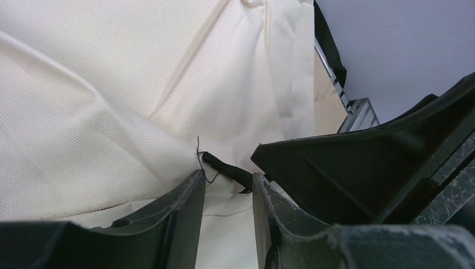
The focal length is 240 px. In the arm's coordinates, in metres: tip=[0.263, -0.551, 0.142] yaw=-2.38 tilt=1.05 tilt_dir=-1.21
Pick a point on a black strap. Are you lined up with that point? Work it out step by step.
Black strap: pixel (324, 36)
Spot straight below the gripper: (211, 172)
Gap right in the image: about 0.272 m
Gap up in the image: about 0.221 m
Image right, in the arm's axes = (cos(yaw), sin(yaw)) = (cos(-2.38), sin(-2.38)) = (-0.724, -0.690)
Image up, in the arm's axes = (-sin(yaw), cos(yaw)) = (0.690, -0.724)
Move = gap right * image right + gap up * image up = 0.272 * (-0.724, -0.690) + 0.221 * (0.690, -0.724) = (-0.044, -0.348) m
Goal = tip + move = (0.263, -0.551) + (-0.044, -0.348) = (0.219, -0.899) m
Distance to move = sqrt((-0.044)^2 + (-0.348)^2) = 0.351 m
Lined up (within 0.02 m)? 0.351 >= 0.02, so no
